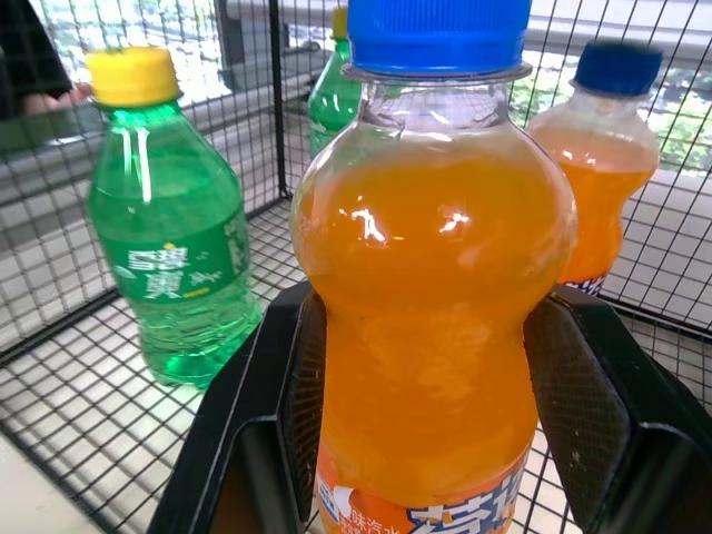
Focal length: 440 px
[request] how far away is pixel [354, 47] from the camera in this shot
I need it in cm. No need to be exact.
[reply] 7 cm
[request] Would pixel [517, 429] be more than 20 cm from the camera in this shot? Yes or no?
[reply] no
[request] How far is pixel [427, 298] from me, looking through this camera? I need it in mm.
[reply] 76 mm
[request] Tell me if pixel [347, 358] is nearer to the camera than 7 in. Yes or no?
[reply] yes
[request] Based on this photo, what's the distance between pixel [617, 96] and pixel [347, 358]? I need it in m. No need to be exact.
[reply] 0.17 m
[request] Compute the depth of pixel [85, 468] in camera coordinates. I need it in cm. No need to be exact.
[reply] 19 cm
